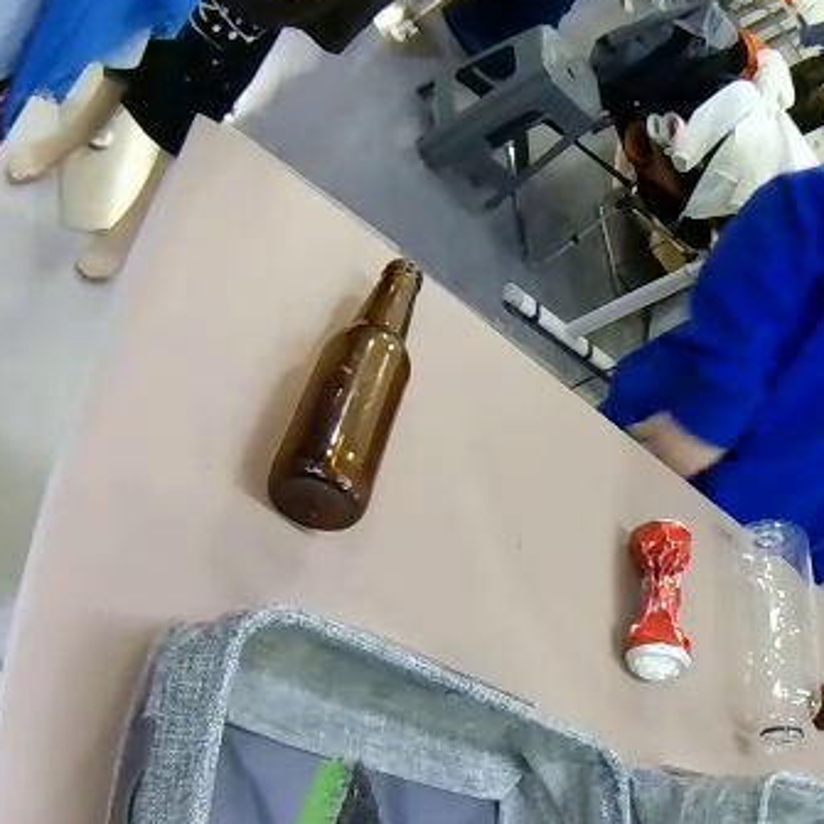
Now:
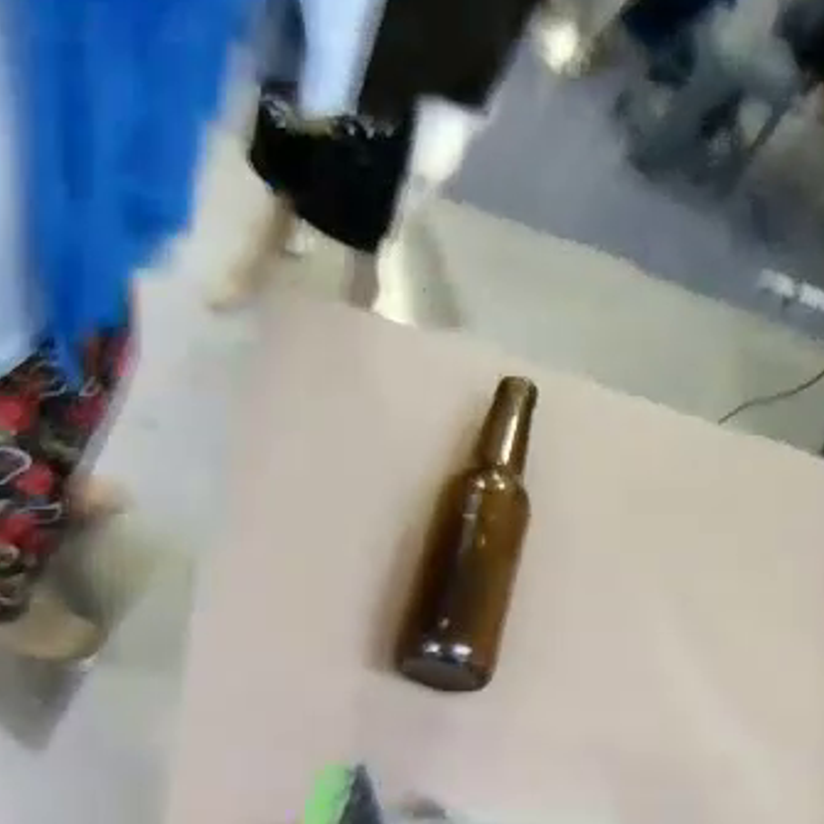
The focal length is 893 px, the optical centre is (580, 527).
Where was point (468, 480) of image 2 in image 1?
[356, 338]
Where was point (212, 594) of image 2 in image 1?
[104, 378]
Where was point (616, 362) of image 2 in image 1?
hidden
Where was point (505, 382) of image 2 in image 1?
[394, 263]
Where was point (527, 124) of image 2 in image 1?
[337, 83]
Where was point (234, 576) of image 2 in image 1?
[127, 367]
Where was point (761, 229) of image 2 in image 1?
[522, 246]
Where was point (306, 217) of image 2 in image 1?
[129, 109]
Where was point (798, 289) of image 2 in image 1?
[538, 311]
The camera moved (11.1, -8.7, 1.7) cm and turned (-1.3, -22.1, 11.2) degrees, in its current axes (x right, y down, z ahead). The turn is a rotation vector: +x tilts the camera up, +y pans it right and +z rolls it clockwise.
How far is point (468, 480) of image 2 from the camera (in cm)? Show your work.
Match in image 1: (356, 338)
Lens distortion: too large to triangulate
Depth by eye ≈ 49.0 cm
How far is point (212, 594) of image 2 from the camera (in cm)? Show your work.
Match in image 1: (104, 378)
Lens distortion: too large to triangulate
Depth by eye ≈ 44.0 cm
